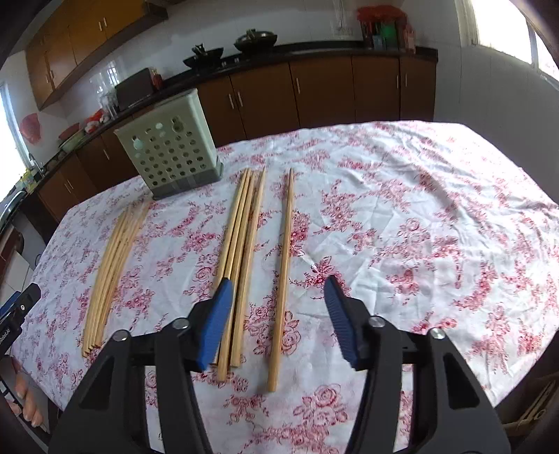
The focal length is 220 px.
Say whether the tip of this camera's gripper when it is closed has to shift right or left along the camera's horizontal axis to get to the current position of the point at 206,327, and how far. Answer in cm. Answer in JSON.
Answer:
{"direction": "left", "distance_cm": 3.0}

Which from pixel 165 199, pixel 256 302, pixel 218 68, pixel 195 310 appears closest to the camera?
pixel 195 310

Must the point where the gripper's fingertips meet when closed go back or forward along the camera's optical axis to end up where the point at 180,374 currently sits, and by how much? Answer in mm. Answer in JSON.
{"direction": "back", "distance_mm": 79}

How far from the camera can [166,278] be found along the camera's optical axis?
206 millimetres

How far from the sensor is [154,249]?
9.47 inches

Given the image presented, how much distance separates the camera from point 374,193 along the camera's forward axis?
24.0 cm

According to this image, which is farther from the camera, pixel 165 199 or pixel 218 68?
pixel 218 68

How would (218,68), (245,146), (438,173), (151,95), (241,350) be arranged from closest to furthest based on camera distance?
(241,350) → (438,173) → (245,146) → (218,68) → (151,95)

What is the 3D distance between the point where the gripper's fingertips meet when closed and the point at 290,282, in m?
0.054

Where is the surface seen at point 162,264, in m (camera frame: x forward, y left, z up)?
(0.221, 0.135, -0.044)

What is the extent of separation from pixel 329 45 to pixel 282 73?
76.8 cm

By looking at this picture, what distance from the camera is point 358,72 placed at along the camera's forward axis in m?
1.081

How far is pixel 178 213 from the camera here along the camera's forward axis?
28.3 centimetres

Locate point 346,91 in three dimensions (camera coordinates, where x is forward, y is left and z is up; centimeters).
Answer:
(118.9, -45.0, 90.5)

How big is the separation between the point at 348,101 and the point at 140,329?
5.133ft

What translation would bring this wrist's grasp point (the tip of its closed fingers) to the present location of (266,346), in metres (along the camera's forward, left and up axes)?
(0.017, 0.011, -0.055)

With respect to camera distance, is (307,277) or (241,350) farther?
(307,277)

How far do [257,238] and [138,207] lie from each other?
251 mm

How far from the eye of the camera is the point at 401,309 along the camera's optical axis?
143mm

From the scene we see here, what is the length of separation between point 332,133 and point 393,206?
225mm

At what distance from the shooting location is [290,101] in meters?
1.232

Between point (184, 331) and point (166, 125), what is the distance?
27.1cm

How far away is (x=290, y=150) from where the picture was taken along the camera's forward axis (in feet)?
1.144

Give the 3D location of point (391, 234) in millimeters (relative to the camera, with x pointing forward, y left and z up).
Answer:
(194, -111, -7)

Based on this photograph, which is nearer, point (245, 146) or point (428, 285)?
point (428, 285)

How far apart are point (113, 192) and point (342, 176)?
505 mm

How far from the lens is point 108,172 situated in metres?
1.387
